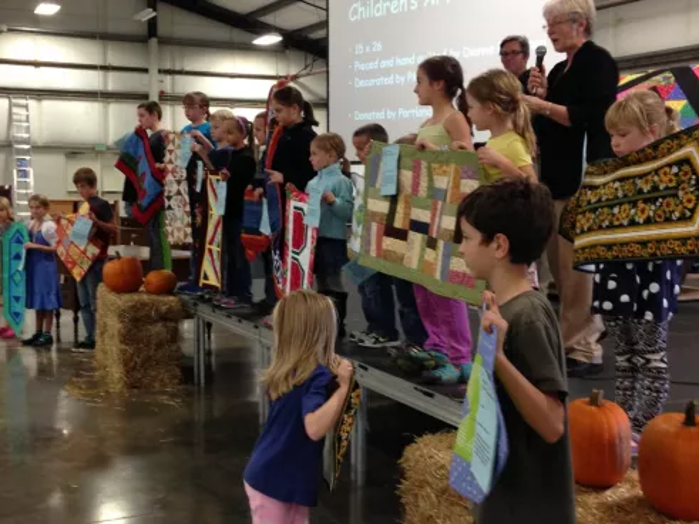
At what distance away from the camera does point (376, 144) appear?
13.7 ft

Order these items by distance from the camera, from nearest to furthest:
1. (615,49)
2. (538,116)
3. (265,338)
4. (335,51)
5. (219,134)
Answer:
1. (538,116)
2. (265,338)
3. (219,134)
4. (335,51)
5. (615,49)

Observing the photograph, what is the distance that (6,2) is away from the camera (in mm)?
21321

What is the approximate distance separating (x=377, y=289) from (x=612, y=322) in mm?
1557

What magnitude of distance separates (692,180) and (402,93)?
6122 mm

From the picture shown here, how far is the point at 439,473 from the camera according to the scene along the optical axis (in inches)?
114

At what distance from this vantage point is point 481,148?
3.18 meters

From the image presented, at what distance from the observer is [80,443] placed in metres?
4.65

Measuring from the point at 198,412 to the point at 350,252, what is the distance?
170 cm

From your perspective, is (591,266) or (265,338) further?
(265,338)

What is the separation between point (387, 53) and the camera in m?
8.91

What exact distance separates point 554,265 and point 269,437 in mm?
2143

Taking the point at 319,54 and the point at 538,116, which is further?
the point at 319,54

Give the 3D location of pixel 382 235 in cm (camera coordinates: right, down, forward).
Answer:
(16, -13, 411)

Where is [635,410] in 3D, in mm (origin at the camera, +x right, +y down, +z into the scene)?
(1000, 520, 2991)

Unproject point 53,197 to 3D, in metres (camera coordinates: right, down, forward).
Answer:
(-7.76, -1.70, 21.96)

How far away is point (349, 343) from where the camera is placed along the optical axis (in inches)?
176

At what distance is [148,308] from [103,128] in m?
17.5

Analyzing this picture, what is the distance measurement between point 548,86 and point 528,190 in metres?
2.23

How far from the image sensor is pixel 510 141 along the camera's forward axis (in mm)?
3310

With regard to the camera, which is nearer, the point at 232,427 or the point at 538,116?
the point at 538,116

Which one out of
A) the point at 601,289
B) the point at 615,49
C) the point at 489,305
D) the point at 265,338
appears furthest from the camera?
the point at 615,49

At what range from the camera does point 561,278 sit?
3.82 meters
